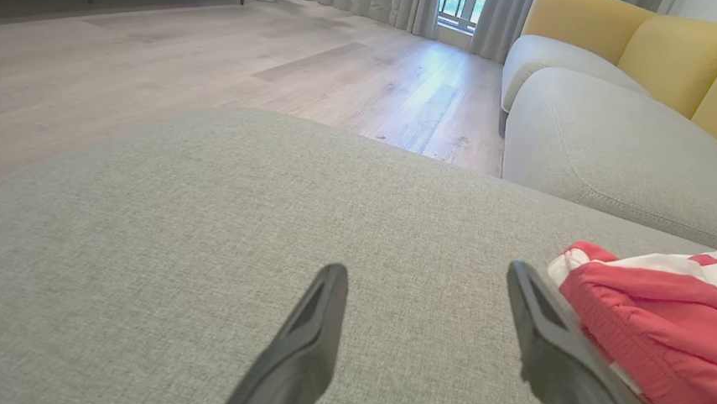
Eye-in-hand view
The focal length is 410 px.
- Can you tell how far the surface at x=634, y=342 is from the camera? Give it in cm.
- 16.1 cm.
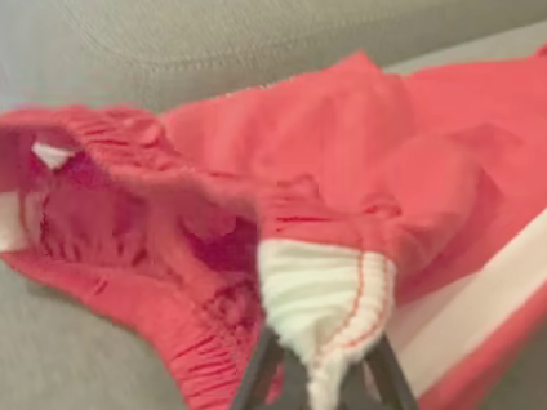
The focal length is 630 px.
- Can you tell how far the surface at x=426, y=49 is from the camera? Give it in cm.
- 51.8 cm.
